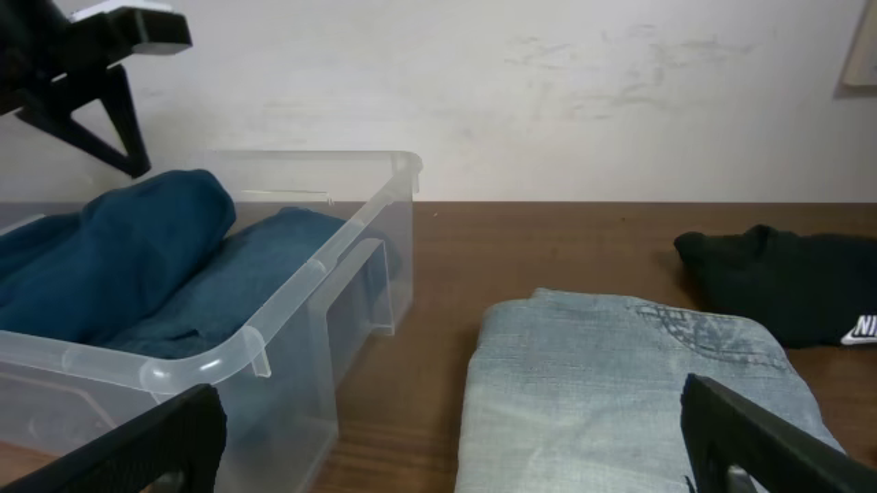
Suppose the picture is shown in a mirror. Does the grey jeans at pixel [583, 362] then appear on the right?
no
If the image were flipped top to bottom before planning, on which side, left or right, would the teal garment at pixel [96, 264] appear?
left
